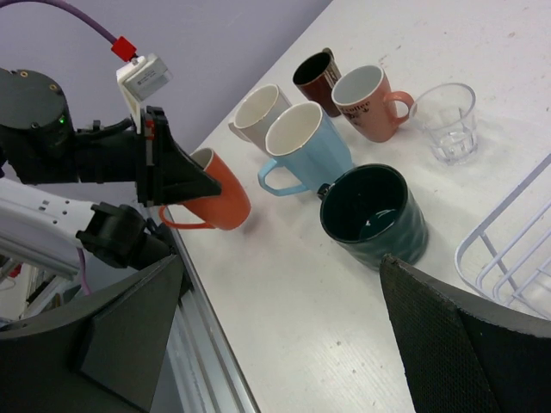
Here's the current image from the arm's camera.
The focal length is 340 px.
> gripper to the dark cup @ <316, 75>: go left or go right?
Aligning the TCP with the dark cup @ <316, 75> requires a shift to the right.
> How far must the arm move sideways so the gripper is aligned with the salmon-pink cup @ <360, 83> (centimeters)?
The side offset from the fingertips to the salmon-pink cup @ <360, 83> works out to 10.1 centimeters right.
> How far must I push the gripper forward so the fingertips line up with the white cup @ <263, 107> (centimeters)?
The forward offset of the white cup @ <263, 107> from the gripper's fingertips along the tool axis is 35.3 centimeters.
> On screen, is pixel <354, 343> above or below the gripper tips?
In the frame, pixel <354, 343> is below the gripper tips.
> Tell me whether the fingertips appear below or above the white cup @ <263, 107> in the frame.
The fingertips appear below the white cup @ <263, 107> in the frame.
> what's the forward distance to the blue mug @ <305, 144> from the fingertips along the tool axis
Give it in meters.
The approach depth from the fingertips to the blue mug @ <305, 144> is about 0.215 meters.
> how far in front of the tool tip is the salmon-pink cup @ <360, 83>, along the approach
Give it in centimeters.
The approach depth from the fingertips to the salmon-pink cup @ <360, 83> is about 32.4 centimeters.
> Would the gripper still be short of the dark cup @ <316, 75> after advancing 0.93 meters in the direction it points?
No.
